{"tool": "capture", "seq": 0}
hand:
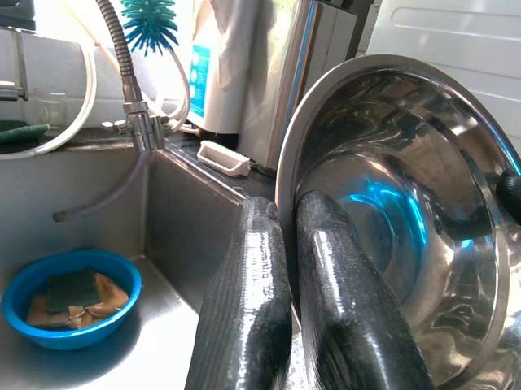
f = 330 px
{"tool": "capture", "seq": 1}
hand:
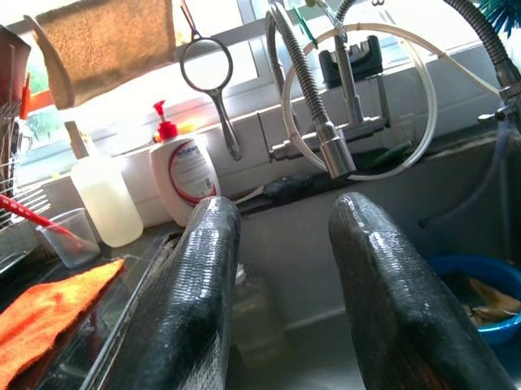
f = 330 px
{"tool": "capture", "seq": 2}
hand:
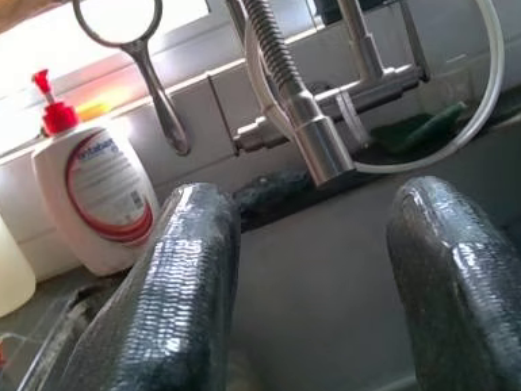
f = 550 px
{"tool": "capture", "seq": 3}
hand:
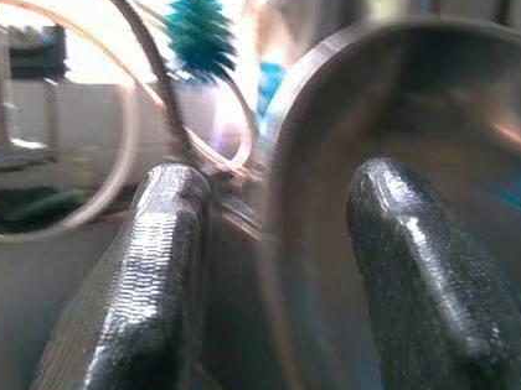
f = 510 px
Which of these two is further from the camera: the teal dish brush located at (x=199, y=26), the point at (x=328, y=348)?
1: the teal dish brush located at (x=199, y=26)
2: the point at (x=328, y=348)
1
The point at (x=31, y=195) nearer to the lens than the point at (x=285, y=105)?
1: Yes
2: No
2
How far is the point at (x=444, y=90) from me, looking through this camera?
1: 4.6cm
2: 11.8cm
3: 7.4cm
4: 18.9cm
4
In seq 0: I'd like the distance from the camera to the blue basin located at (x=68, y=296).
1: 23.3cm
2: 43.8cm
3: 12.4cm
2
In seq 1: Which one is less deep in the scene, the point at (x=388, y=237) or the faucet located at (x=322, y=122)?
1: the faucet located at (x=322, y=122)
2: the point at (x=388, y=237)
2
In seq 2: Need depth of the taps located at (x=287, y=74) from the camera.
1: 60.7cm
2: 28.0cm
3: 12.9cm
2
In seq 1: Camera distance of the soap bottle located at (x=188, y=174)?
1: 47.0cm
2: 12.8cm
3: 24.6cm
1
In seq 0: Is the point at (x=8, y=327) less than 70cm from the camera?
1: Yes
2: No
1
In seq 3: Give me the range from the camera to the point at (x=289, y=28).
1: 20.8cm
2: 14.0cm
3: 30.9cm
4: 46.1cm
4
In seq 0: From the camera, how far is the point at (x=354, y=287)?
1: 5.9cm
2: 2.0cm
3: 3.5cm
1
